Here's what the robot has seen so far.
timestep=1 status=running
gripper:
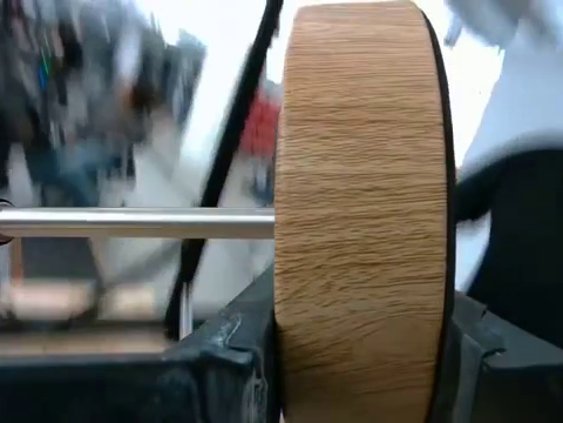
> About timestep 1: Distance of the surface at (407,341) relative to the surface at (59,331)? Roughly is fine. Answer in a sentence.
The estimated distance from the surface at (407,341) to the surface at (59,331) is 860 mm.
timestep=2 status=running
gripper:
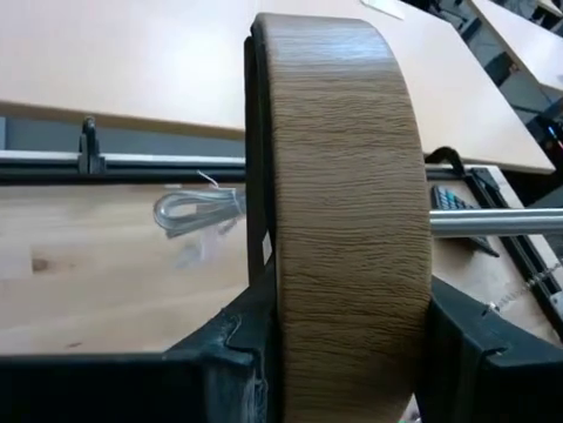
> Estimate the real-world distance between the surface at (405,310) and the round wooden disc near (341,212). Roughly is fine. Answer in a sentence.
The real-world distance between the surface at (405,310) and the round wooden disc near (341,212) is approximately 25 mm.
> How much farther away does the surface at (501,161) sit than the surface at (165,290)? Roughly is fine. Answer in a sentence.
The depth of the surface at (501,161) exceeds that of the surface at (165,290) by 588 mm.
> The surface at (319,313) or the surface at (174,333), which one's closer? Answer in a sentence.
Looking at the surface at (174,333) and the surface at (319,313), the camera sits closer to the surface at (319,313).
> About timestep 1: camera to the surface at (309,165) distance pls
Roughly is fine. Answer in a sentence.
Measured from the camera, the surface at (309,165) is 74 mm away.
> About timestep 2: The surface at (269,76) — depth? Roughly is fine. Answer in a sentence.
The camera is separated from the surface at (269,76) by 91 mm.
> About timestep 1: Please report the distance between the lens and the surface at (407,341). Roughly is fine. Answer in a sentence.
The surface at (407,341) has a depth from the camera of 71 mm.
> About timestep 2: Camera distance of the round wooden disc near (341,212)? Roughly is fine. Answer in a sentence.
Relative to the camera, the round wooden disc near (341,212) sits at a depth of 81 mm.
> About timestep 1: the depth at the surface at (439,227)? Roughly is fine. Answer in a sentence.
The distance from the camera to the surface at (439,227) is 70 mm.
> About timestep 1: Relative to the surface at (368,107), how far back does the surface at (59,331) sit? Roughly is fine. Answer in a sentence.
The difference in camera distance, the surface at (59,331) minus the surface at (368,107), is 694 mm.
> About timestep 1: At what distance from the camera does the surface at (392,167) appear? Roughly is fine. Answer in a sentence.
The camera sees the surface at (392,167) at a depth of 73 mm.
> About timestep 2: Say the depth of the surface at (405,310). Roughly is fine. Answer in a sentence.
The image puts the surface at (405,310) at a depth of 80 mm.
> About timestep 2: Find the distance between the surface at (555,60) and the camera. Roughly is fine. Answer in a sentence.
Seen from the camera, the surface at (555,60) lies at a depth of 2225 mm.
